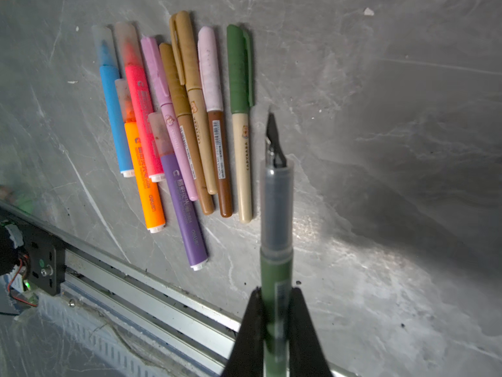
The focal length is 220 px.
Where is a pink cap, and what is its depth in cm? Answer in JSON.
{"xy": [208, 55], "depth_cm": 16.6}
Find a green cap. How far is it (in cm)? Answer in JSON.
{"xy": [238, 40], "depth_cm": 15.7}
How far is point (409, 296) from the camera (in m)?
0.144
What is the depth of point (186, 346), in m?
0.219
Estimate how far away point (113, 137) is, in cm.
20.7
